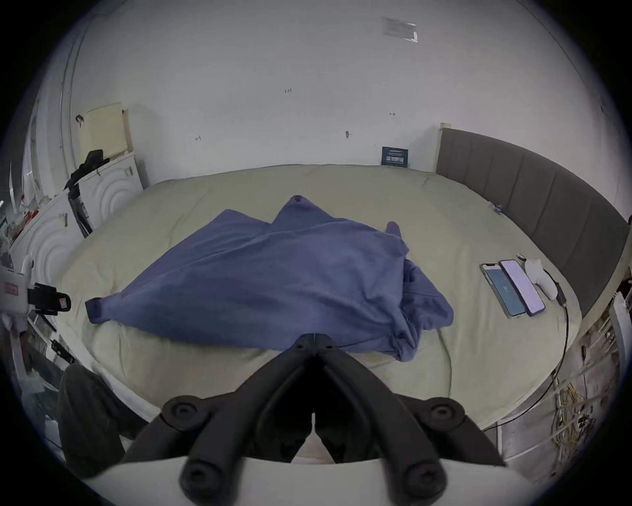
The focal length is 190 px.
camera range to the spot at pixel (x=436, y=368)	6.9 inches
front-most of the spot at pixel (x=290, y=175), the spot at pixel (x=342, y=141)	the spot at pixel (x=290, y=175)
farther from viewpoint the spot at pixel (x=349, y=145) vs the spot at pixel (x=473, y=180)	the spot at pixel (x=349, y=145)
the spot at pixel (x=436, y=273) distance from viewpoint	11.8 inches
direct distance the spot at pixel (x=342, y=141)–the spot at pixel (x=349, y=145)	2.0 inches
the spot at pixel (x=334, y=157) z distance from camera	41.2 inches
